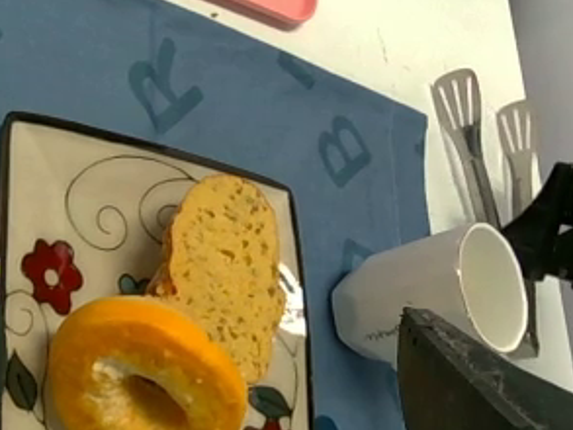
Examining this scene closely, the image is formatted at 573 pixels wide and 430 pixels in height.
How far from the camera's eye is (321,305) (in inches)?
21.23

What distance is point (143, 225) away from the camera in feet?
1.42

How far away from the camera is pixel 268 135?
545 mm

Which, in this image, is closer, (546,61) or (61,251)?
(61,251)

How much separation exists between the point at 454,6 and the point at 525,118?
14.2 centimetres

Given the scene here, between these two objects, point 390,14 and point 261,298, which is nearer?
point 261,298

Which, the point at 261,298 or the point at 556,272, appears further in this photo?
the point at 556,272

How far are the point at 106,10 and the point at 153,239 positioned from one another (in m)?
0.14

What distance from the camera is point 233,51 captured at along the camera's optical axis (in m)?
0.54

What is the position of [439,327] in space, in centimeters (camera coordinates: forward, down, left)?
(13.2, 1.9, -2.6)

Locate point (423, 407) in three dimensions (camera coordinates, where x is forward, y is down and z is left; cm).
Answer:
(13.1, 3.3, -2.3)

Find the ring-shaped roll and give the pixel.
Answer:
(137,384)

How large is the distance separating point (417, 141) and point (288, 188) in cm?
20.7

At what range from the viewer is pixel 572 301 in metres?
0.89

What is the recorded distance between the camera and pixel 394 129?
662 mm

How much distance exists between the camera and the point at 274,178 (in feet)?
1.77

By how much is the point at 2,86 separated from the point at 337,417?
0.999 feet

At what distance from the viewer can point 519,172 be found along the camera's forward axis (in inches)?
32.15

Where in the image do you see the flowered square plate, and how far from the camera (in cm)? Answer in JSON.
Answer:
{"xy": [104, 184], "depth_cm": 41.5}
